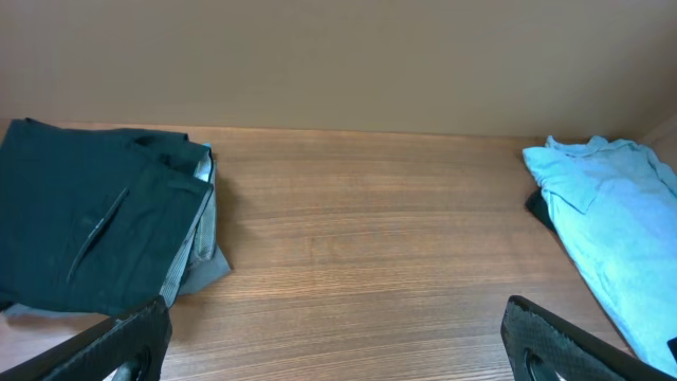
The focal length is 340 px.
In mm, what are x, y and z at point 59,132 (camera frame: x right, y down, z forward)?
(-364, -77, 443)

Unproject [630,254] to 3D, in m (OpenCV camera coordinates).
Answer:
(0.560, 0.120, 0.651)

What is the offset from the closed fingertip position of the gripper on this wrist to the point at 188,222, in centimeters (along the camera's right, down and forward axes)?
(-18.8, 0.5, 33.6)

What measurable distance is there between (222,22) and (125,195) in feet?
1.009

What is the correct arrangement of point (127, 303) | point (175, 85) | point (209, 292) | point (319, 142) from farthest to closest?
1. point (319, 142)
2. point (175, 85)
3. point (209, 292)
4. point (127, 303)

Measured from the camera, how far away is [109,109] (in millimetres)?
635

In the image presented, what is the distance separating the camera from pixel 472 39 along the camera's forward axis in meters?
0.626

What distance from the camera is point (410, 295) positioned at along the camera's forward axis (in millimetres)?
528

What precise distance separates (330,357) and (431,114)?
542mm

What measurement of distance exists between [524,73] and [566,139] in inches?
12.08

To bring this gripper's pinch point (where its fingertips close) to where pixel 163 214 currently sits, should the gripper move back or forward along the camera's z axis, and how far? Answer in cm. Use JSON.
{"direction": "forward", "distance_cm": 32.9}

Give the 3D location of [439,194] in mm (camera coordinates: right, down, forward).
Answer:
(200, 5, 683)

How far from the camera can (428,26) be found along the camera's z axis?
593 millimetres

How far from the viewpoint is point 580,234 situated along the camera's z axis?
2.163 feet

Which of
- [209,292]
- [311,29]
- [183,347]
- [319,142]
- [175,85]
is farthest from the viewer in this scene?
[319,142]

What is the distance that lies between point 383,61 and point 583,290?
0.538 metres

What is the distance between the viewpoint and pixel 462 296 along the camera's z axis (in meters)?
0.542

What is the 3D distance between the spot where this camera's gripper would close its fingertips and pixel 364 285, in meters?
0.447

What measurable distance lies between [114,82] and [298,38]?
330 mm

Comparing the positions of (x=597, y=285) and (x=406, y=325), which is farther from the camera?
(x=597, y=285)

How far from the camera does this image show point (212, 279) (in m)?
0.484

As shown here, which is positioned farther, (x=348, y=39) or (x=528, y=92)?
(x=528, y=92)

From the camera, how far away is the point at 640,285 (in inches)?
23.88

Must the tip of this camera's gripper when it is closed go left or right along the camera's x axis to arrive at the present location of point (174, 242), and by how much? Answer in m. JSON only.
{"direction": "left", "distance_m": 0.198}

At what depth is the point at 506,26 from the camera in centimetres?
61.4

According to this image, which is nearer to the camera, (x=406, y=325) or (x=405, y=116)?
(x=406, y=325)

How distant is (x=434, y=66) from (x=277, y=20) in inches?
12.02
